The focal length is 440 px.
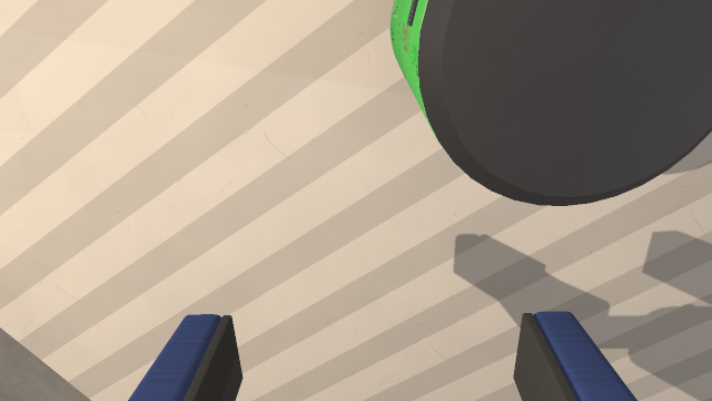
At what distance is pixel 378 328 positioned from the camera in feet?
0.87

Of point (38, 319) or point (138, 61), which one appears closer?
point (138, 61)

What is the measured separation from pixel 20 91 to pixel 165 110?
2.69 inches

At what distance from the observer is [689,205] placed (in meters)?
0.23

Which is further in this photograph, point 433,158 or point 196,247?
point 196,247

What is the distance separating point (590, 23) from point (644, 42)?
11 millimetres

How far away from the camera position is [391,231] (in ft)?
0.78

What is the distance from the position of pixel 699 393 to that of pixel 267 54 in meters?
0.33

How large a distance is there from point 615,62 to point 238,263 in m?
0.21

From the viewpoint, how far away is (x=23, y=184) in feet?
0.76

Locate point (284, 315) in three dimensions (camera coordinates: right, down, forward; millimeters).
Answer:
(-42, 68, 262)

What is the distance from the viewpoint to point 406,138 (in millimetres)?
217

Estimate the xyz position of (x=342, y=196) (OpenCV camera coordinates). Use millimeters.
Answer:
(-7, -2, 230)

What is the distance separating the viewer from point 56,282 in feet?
0.84

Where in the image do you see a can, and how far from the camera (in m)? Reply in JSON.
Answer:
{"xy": [560, 89], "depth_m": 0.086}

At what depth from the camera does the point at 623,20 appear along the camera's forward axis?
81 millimetres

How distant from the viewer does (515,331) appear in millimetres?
263
